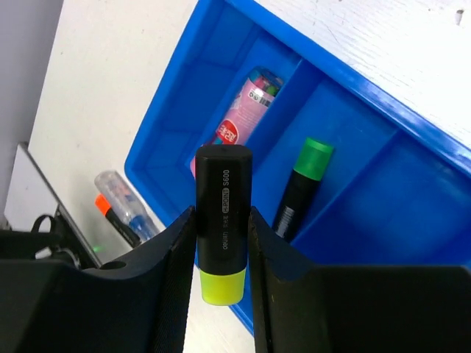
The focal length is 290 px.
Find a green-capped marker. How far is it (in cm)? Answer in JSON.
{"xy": [302, 184], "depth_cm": 25.9}
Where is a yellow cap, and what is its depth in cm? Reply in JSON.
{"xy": [223, 288], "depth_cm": 14.9}
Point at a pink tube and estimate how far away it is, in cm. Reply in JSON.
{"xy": [246, 110], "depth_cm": 25.0}
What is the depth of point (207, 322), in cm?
37.6
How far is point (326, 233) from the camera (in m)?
0.27
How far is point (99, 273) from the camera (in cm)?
6.7
